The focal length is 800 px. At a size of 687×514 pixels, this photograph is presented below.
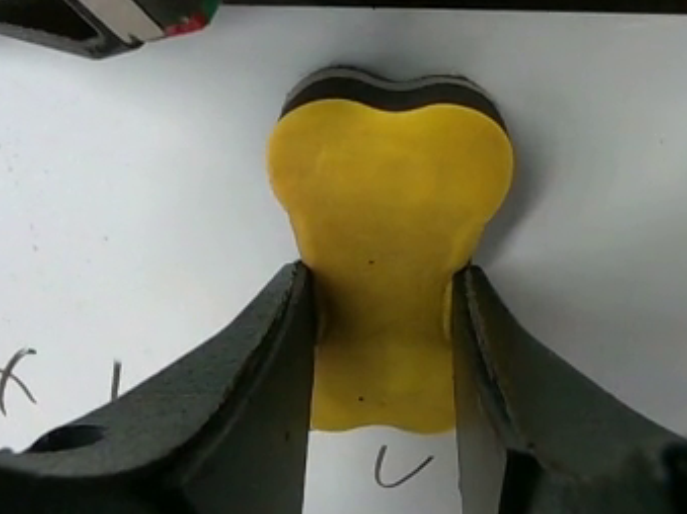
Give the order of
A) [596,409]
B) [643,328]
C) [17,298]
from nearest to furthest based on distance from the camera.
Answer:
[596,409], [643,328], [17,298]

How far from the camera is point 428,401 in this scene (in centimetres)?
15.5

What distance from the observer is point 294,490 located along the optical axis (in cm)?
12.1

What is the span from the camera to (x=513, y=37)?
0.131m

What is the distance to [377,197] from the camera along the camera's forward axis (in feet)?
0.444

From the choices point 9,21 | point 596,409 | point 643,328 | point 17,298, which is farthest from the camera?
point 17,298

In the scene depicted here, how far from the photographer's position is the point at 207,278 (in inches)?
6.84

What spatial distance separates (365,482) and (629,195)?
0.097 m

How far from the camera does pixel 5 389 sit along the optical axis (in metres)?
0.206

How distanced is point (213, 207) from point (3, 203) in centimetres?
4.7

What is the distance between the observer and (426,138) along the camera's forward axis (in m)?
0.129

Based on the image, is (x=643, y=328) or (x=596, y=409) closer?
(x=596, y=409)

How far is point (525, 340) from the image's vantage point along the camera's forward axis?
0.104m

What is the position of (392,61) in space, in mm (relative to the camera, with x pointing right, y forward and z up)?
(9, 139, 35)

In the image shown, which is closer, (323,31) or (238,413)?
(238,413)

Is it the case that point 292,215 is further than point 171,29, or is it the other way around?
point 292,215

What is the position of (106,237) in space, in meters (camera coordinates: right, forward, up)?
(-0.050, 0.174, 0.004)

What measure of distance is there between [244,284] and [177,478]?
4.33 inches

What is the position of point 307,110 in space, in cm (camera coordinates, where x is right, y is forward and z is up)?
(-0.6, 13.0, 2.4)

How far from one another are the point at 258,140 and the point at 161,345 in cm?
5.9

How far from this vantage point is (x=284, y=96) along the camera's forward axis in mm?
147

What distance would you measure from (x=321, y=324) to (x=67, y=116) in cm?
6.5
